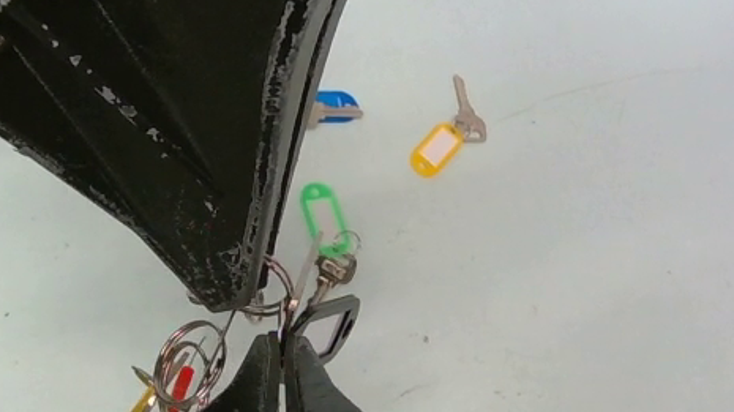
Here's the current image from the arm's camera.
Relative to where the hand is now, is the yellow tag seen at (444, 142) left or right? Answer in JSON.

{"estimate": "right"}

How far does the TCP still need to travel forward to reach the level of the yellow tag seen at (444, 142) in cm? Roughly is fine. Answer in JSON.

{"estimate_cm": 26}

